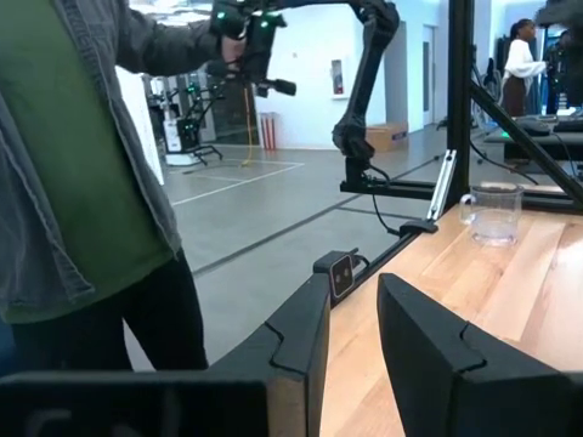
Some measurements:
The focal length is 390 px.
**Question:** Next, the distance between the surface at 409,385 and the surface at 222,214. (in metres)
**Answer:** 3.417 m

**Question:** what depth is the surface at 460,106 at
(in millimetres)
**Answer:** 709 mm

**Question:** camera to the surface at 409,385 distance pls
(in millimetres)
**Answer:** 81 mm

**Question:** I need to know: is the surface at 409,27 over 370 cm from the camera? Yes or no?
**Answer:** Yes

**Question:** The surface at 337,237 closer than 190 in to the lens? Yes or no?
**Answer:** Yes

